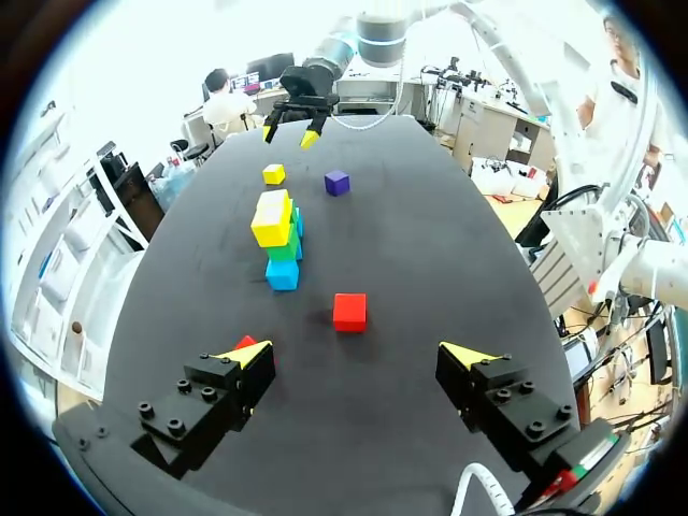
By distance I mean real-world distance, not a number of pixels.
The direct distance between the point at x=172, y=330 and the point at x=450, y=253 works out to 0.40 m.
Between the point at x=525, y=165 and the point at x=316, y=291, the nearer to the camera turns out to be the point at x=316, y=291.
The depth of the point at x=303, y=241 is 0.31 m.
